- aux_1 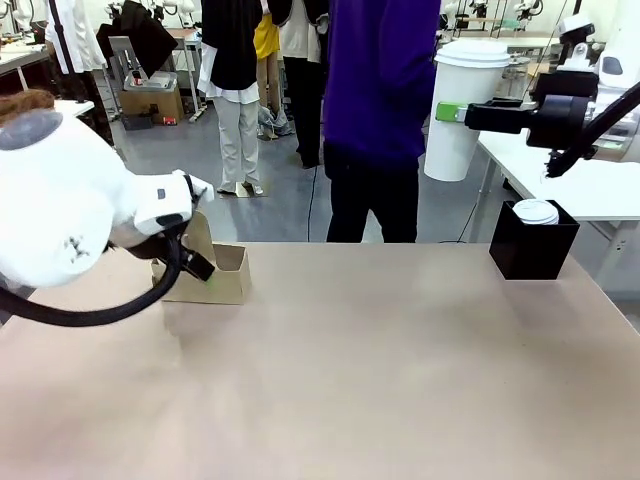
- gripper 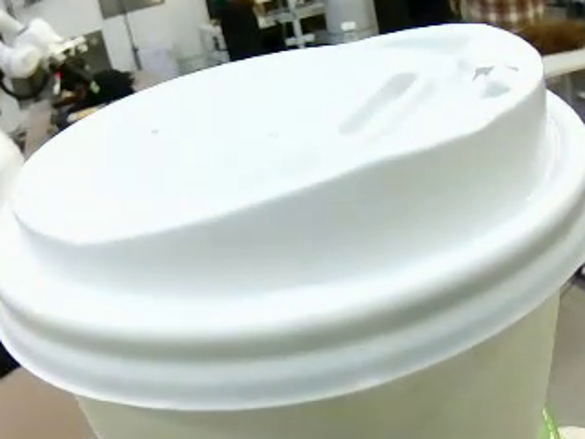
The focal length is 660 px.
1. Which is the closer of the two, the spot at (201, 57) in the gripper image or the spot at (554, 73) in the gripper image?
the spot at (554, 73) in the gripper image
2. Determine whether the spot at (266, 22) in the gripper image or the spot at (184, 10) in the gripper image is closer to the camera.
the spot at (266, 22) in the gripper image
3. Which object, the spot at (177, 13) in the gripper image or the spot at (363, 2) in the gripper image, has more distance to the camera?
the spot at (177, 13) in the gripper image
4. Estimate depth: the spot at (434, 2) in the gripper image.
13.8 feet
